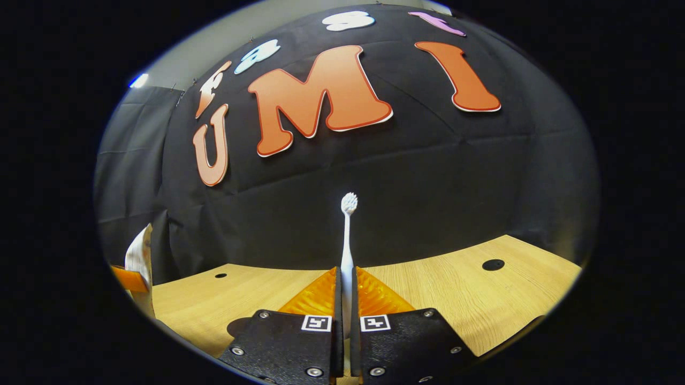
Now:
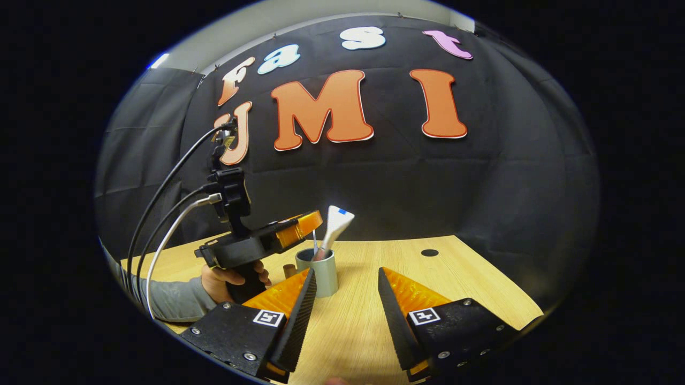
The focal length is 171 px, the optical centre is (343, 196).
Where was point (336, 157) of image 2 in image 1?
[345, 153]
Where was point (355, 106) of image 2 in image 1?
[358, 81]
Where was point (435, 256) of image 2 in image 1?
[503, 268]
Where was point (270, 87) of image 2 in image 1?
[248, 83]
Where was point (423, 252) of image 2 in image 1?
[484, 266]
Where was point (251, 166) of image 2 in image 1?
[235, 184]
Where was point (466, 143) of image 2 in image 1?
[503, 118]
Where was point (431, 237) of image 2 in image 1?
[481, 243]
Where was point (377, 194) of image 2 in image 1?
[413, 198]
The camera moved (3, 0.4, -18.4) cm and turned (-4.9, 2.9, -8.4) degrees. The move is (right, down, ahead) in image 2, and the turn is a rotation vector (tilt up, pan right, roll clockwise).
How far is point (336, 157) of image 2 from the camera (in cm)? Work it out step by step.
Same point in image 1: (345, 153)
Lens distortion: too large to triangulate
Estimated depth ~ 54.4 cm
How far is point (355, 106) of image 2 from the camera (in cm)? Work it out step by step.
Same point in image 1: (358, 81)
Lens distortion: too large to triangulate
Estimated depth ~ 47.3 cm
